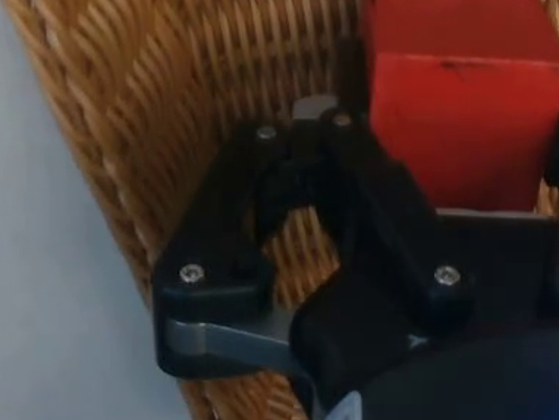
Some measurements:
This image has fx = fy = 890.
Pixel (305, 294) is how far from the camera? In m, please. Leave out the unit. 0.340
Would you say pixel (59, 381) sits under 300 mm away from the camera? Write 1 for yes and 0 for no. 0
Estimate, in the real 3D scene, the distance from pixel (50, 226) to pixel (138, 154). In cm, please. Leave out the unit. 9.7
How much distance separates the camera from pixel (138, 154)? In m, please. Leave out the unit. 0.260
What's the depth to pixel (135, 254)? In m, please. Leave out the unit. 0.265
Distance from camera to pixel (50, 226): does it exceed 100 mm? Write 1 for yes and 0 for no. 1
